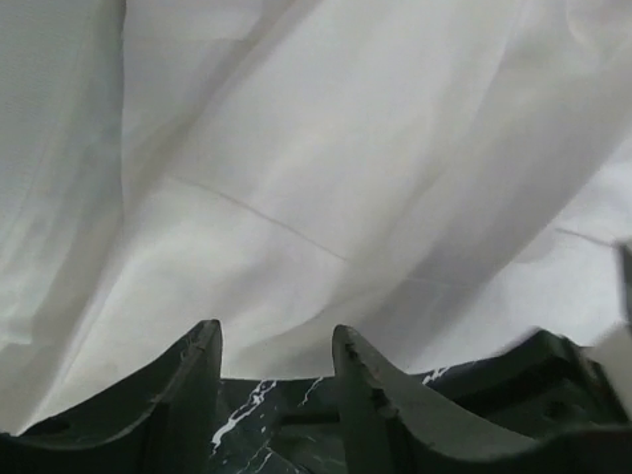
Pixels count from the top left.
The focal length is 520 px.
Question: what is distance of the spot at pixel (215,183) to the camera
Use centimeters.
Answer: 17.4

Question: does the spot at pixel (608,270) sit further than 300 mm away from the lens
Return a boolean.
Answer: True

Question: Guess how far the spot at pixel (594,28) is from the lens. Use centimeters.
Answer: 24.3

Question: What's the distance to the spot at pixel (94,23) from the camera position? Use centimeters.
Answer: 13.5

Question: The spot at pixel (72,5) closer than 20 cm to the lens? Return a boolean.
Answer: True

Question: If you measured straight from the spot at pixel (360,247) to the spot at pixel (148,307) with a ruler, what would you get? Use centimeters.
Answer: 9.6

